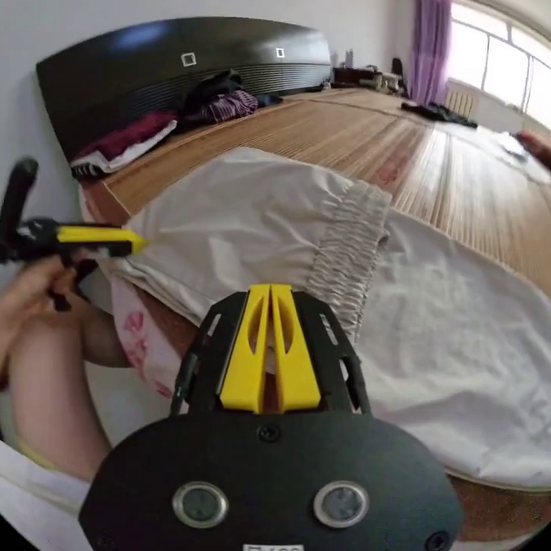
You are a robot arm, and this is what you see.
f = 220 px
[request] What's the depth of the surface at (422, 214) in this frame? Answer in a sentence.
[reply] From the viewpoint of this photo, the surface at (422, 214) is 36.8 centimetres away.
[request] What's the depth of the surface at (259, 235) in this frame? Answer in a sentence.
[reply] From the viewpoint of this photo, the surface at (259, 235) is 32.2 centimetres away.
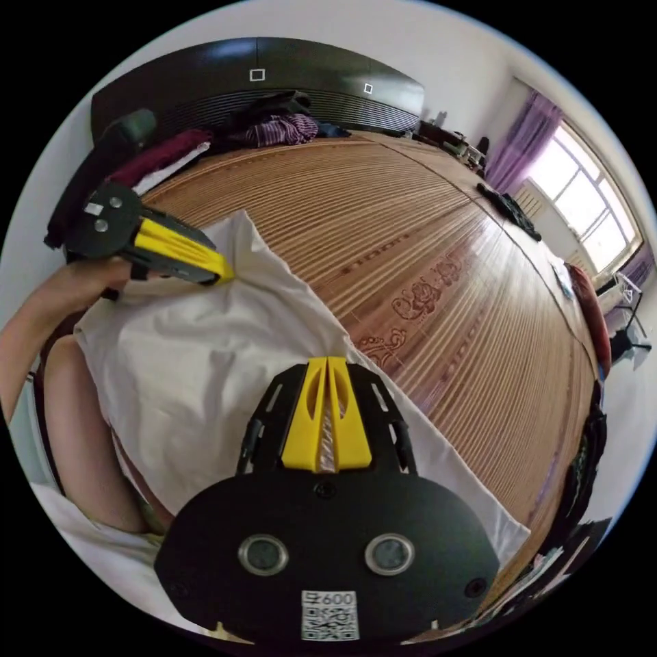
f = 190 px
[request] What's the depth of the surface at (337, 175) in this frame? Answer in a sentence.
[reply] From the viewpoint of this photo, the surface at (337, 175) is 45.3 centimetres away.
[request] What's the depth of the surface at (204, 200) in this frame? Answer in a sentence.
[reply] From the viewpoint of this photo, the surface at (204, 200) is 35.0 centimetres away.
